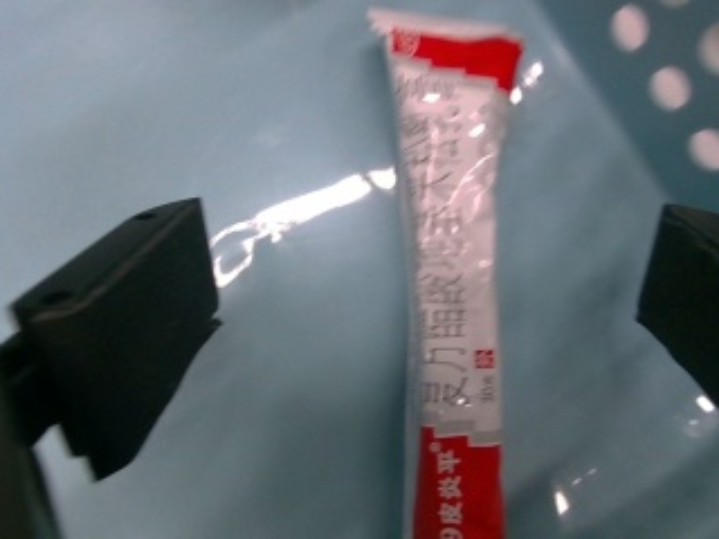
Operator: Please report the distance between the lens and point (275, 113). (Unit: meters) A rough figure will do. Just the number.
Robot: 0.12
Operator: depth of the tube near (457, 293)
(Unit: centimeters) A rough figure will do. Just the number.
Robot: 9
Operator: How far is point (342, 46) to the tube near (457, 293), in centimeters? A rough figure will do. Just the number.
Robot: 7
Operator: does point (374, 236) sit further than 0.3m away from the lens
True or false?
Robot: false
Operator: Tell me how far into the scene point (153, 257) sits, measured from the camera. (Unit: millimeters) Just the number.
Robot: 74
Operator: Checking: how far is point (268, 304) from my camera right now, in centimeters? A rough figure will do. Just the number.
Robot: 12
